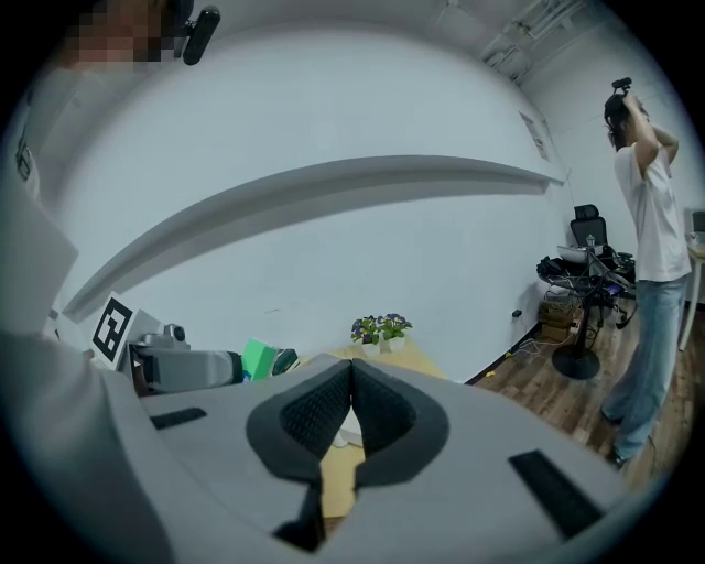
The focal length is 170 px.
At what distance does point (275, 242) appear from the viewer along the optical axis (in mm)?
670

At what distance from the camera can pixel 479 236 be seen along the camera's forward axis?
862 mm

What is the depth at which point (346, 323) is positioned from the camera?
75.3 centimetres

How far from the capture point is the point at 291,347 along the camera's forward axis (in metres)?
0.715

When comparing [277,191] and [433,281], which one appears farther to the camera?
[433,281]

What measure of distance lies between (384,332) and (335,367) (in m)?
0.499

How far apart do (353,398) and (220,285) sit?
812mm

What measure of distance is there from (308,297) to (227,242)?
0.449 m

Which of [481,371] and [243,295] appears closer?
[243,295]

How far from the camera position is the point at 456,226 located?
824 millimetres

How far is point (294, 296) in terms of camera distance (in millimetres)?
703

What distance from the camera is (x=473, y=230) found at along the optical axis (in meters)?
0.850

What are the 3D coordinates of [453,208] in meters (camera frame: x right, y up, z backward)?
(0.562, 0.402, -0.813)

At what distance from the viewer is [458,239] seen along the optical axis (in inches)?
32.78

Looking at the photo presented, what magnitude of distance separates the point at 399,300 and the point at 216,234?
3.006 feet

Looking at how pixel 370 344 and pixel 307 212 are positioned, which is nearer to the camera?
pixel 370 344

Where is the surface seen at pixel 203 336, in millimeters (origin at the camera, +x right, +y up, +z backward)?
(-742, -280, -634)
